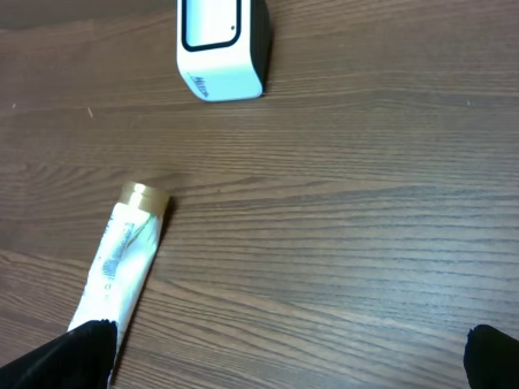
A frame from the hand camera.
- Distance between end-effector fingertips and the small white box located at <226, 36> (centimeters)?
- 36.4cm from the fingertips.
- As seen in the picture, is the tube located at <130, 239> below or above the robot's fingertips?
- In the picture, the tube located at <130, 239> is above the robot's fingertips.
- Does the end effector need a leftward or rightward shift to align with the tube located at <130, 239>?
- Looks like left.
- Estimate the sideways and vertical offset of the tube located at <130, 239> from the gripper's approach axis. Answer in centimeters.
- The gripper should go 16.3cm left and 11.7cm down.
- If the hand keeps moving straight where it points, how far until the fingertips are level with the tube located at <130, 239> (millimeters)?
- 255mm.
